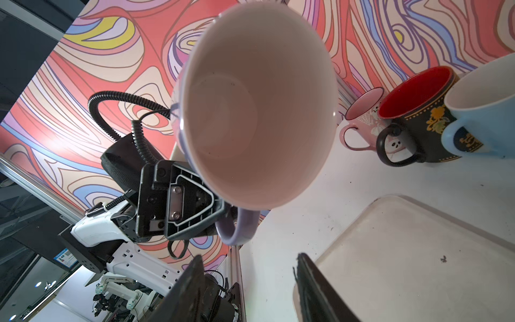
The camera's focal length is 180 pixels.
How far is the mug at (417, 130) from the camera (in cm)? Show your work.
Actual size: about 14.6 cm
Edges: (416, 74), (418, 162)
Size in the image = sqrt((418 - 416)^2 + (162 - 74)^2) = 88 px
Depth = focal length * actual size / size in the image = 180 * 14.6 / 88 = 29.9 cm
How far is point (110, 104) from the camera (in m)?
0.66
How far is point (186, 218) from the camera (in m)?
0.16
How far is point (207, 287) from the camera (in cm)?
43.0
